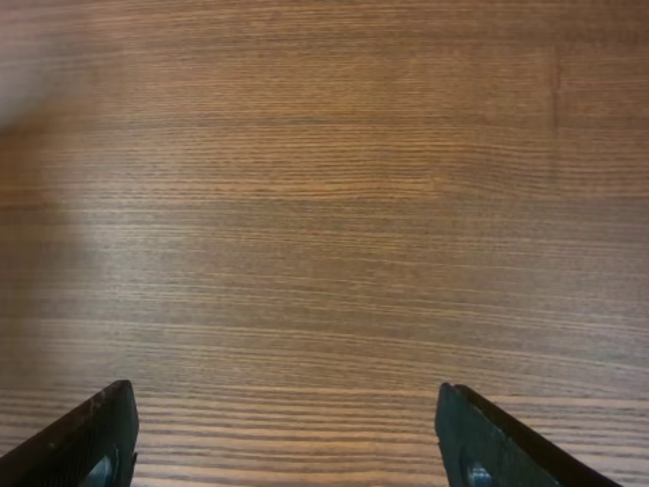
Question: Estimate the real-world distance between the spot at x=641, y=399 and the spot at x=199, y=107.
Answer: 32.5 cm.

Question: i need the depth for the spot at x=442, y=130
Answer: 28.8 cm.

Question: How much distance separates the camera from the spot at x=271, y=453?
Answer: 26.3 cm.

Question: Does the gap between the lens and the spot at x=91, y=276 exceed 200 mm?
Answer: Yep.

